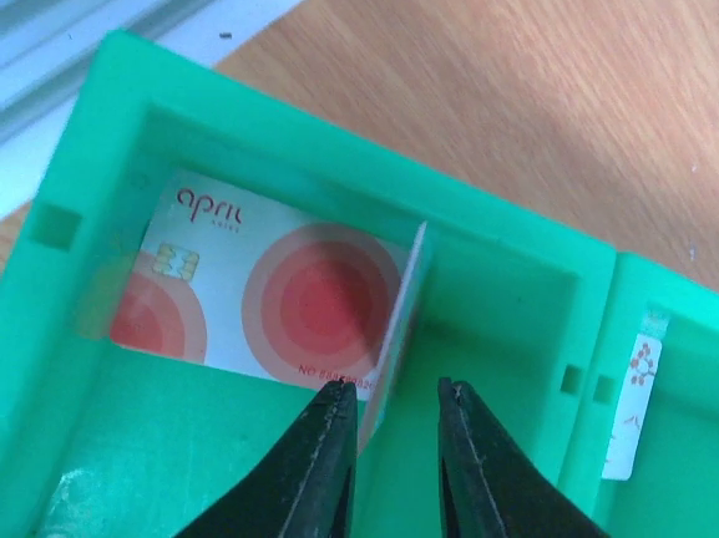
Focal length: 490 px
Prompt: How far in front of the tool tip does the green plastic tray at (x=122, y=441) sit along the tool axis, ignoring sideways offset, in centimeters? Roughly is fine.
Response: 3 cm.

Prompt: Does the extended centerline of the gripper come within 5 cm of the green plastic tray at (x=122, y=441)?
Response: No.

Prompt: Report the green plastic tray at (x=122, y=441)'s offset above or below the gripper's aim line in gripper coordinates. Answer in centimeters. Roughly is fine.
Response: Down: 5 cm.

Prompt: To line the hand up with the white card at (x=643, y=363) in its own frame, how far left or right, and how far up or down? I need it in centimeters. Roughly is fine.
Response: Right: 11 cm, down: 7 cm.

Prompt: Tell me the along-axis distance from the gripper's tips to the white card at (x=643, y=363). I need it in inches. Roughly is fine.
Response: 4 in.

